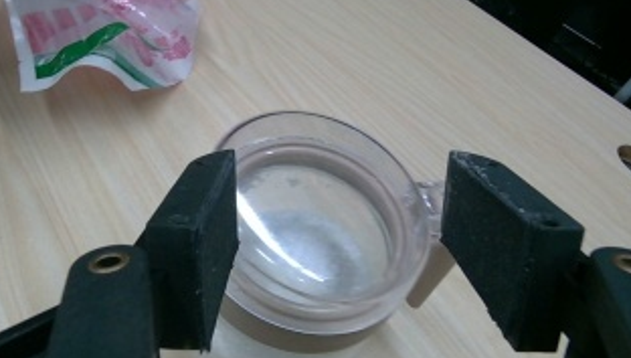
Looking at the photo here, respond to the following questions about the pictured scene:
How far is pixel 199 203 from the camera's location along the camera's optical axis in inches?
3.02

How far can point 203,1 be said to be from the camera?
0.40 metres

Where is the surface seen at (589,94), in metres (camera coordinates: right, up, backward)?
(0.292, 0.091, -0.470)

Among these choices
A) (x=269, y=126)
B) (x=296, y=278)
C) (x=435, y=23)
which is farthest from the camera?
(x=435, y=23)

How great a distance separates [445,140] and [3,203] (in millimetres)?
300

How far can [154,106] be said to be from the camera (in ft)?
0.97

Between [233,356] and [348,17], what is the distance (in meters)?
0.38

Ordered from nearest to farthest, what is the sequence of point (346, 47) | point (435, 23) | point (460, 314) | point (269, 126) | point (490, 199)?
point (490, 199) < point (269, 126) < point (460, 314) < point (346, 47) < point (435, 23)

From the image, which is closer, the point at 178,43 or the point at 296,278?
the point at 296,278

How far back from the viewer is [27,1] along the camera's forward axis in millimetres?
247

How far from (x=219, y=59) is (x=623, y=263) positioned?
0.33 m

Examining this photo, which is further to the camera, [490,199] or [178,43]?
[178,43]

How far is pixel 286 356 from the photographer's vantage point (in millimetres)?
141

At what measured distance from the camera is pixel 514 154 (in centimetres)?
36.5

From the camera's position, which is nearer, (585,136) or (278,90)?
(278,90)

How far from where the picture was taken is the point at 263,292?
0.13 meters

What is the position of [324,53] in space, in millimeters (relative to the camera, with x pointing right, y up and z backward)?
(8, 113, -391)

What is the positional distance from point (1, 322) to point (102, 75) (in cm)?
17.7

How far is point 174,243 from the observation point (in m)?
0.07

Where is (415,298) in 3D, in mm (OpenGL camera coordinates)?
(49, -58, -219)

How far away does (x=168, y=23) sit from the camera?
29.0 cm

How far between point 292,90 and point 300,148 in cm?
18.3

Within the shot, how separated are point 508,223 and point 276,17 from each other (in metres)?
0.38
